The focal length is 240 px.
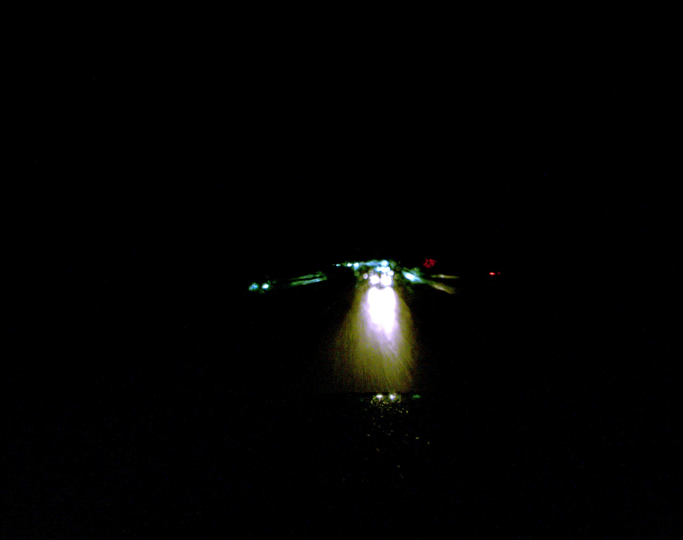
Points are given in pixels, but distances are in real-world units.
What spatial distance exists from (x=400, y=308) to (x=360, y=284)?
13335mm

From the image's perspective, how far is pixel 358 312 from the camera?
9.21 metres

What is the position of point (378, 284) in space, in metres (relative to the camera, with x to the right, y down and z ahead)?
(3.30, 1.13, 22.32)

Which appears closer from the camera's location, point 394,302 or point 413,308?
point 413,308

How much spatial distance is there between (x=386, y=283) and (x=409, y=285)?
9.41ft

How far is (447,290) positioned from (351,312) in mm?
4937

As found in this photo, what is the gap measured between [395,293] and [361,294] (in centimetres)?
218

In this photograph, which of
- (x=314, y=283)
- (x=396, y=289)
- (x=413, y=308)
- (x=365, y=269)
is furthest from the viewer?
(x=365, y=269)

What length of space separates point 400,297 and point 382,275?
907cm

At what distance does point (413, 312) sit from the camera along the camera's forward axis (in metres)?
9.03

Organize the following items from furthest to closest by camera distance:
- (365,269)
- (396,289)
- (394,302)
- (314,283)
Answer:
(365,269)
(314,283)
(396,289)
(394,302)

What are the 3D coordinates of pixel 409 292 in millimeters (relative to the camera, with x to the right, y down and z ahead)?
(4418, 1325, 15834)

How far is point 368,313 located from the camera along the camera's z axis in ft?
29.6

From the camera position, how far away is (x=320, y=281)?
987 inches

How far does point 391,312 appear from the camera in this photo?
29.3 ft

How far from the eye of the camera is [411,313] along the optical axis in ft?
29.0

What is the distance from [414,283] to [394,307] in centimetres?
1229

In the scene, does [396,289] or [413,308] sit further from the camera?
[396,289]

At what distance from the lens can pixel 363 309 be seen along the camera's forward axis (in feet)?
32.4

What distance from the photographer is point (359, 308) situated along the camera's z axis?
34.1 feet

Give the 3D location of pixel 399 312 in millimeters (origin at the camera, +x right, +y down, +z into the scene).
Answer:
(2137, 1494, 9045)

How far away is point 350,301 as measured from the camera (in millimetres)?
12459
